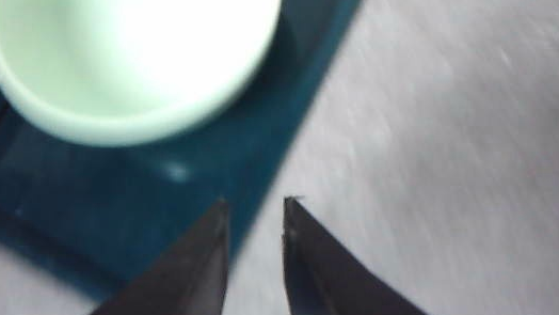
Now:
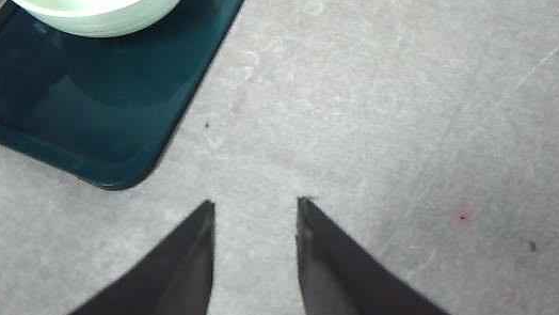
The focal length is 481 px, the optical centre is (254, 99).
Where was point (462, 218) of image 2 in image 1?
out of view
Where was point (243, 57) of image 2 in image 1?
[334, 151]
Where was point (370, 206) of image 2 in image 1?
out of view
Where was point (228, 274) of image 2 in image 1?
out of view
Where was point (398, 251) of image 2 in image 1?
out of view
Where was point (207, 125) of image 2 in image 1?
hidden
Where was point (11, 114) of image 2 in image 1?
[33, 218]
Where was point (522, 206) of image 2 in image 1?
out of view
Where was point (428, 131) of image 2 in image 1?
out of view
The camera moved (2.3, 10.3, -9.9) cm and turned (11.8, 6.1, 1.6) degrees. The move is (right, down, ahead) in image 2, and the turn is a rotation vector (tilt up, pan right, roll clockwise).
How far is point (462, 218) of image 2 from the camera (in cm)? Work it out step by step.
In image 1: out of view, so can't triangulate
Depth ≈ 27.0 cm
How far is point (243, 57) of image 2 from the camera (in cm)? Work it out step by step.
In image 1: (334, 151)
Lens distortion: small
Corrected for the turn = (334, 151) rotated by (-11.8, -6.1, -1.6) degrees = (287, 252)
Disparity in y = 252 − 57 = 195 px
Pixels from centre = 252 − 99 = 153 px
Depth = (focal length × move down − pixels from centre × move ahead) ÷ disparity = (481 × 10.3 − 153 × (-9.9)) ÷ 195 = (4954.3 − (-1514.7)) ÷ 195 = 6469 ÷ 195 = 33.2 cm
